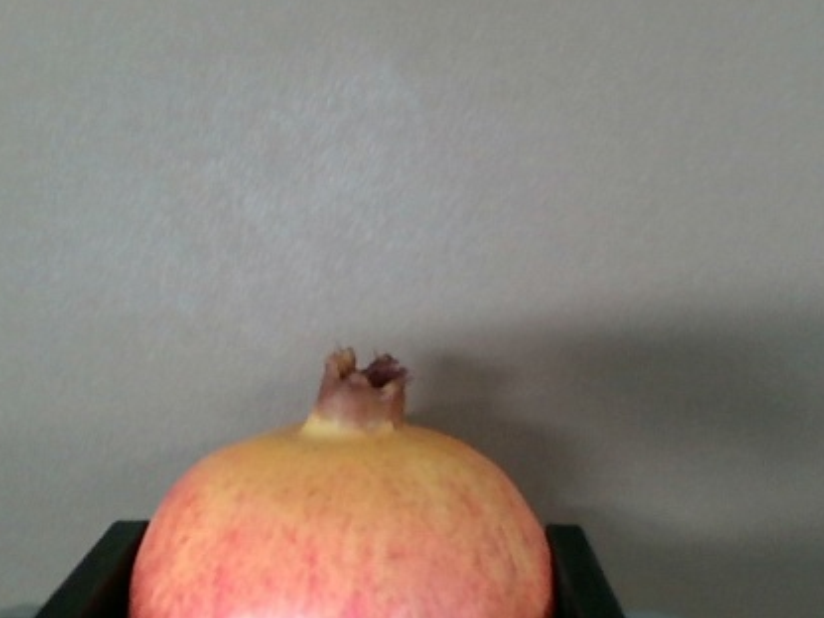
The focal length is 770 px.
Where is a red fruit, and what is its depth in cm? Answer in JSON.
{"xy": [344, 587], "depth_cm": 10.8}
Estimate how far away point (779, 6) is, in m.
0.166
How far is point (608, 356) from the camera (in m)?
0.170
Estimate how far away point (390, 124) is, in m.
0.177
